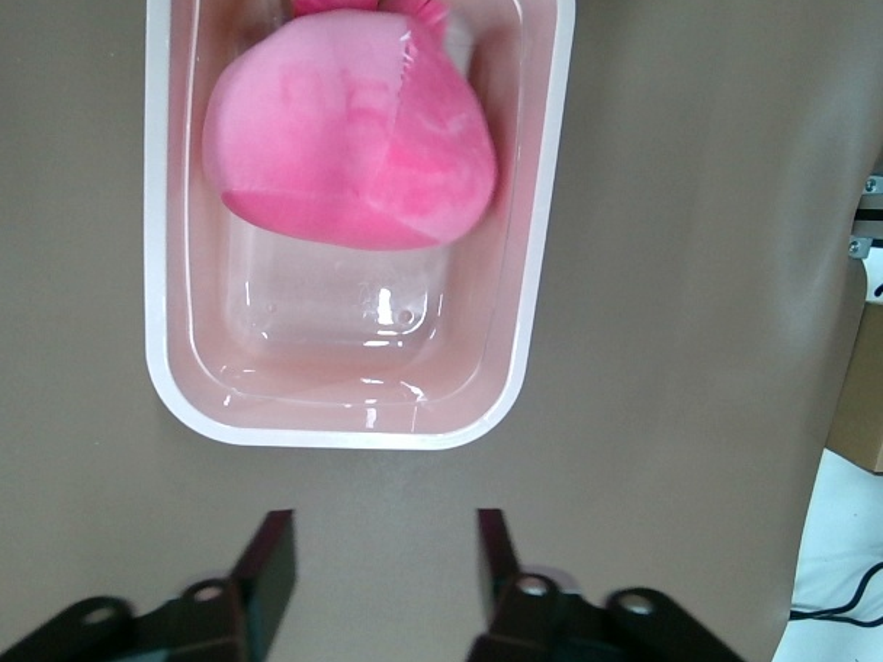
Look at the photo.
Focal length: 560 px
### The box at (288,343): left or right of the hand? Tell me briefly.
I'm going with left.

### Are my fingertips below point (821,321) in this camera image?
Yes.

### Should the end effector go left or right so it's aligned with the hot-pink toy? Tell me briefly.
Hmm, left.

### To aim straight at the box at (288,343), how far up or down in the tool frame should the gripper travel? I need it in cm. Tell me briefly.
1.4 cm up.

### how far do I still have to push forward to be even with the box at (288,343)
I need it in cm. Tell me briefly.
Roughly 31.4 cm ahead of the tips.

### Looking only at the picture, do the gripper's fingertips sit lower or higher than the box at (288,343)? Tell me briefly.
The gripper's fingertips are lower in the picture.

